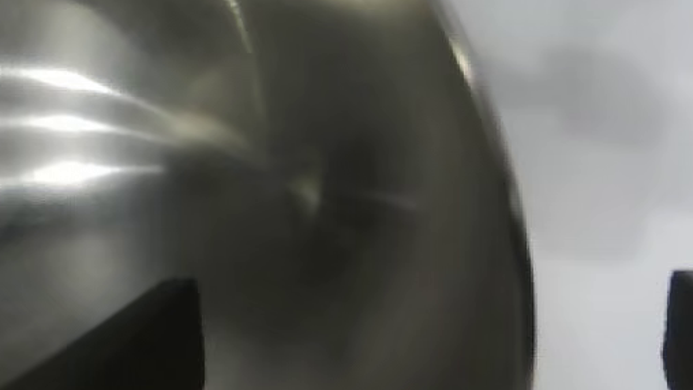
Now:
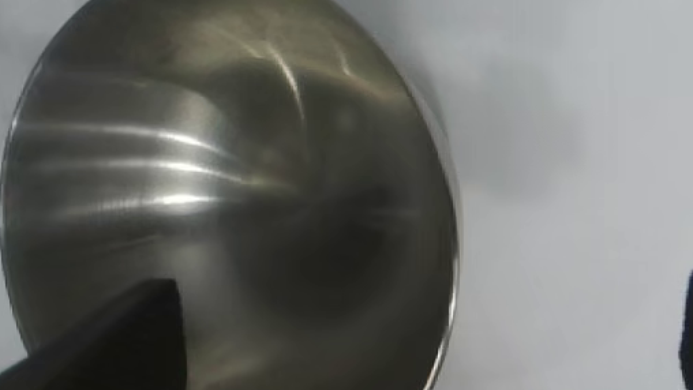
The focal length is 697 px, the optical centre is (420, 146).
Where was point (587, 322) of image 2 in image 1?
out of view
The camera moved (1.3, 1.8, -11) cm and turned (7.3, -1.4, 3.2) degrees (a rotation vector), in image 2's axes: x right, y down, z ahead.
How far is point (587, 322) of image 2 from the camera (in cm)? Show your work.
Match in image 1: out of view, so can't triangulate
Depth ≈ 29.1 cm
